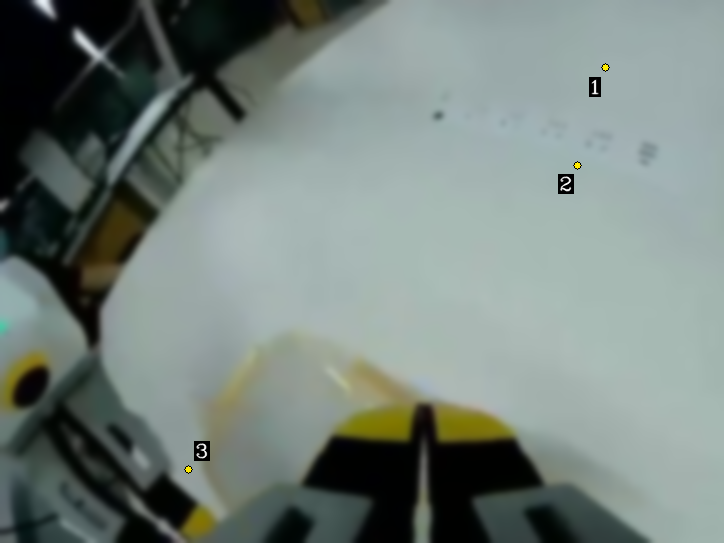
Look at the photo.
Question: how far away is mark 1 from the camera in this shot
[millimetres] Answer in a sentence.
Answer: From where the picture was taken, mark 1 is about 258 mm away.

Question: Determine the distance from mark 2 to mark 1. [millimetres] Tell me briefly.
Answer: Straight-line distance, mark 2 to mark 1: 165 mm.

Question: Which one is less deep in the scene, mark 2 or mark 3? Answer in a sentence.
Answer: Between mark 2 and mark 3, the lens is nearest to mark 2.

